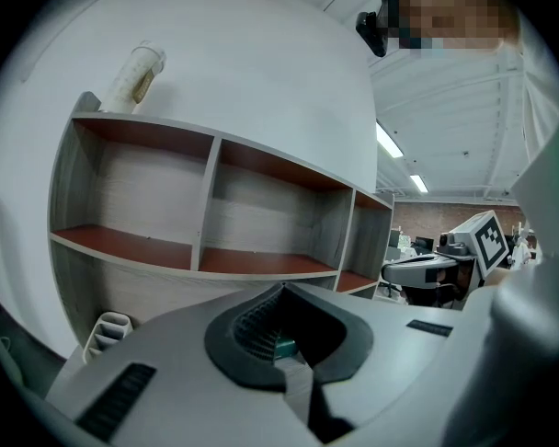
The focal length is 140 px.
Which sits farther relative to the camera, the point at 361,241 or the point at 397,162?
the point at 397,162

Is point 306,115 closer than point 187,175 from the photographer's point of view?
No

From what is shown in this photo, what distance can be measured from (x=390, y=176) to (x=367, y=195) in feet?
11.241

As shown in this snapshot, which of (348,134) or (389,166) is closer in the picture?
(348,134)

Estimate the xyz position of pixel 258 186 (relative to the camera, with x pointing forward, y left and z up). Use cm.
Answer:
(34.9, 5.4, 9.7)

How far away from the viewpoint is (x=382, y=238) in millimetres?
445

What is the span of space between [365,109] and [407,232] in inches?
180.81

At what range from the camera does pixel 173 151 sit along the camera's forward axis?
0.811 ft

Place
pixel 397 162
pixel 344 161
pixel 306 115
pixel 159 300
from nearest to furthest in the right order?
pixel 159 300
pixel 306 115
pixel 344 161
pixel 397 162

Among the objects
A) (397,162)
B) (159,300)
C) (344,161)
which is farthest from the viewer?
(397,162)

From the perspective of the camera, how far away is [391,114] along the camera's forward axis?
1.072 m

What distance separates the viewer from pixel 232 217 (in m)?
0.330

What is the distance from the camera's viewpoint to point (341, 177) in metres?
0.470

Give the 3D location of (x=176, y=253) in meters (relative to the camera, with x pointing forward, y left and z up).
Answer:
(0.224, 0.195, -0.058)

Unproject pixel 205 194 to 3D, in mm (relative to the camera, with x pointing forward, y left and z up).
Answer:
(182, 106, 41)

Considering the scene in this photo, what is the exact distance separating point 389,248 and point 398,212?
297.9 centimetres

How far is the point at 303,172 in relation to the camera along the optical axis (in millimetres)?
281

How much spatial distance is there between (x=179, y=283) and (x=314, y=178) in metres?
0.418

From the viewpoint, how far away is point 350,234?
522 mm

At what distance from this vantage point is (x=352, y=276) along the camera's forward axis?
0.473 meters

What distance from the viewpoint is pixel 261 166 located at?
0.286 metres

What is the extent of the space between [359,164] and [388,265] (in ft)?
1.635
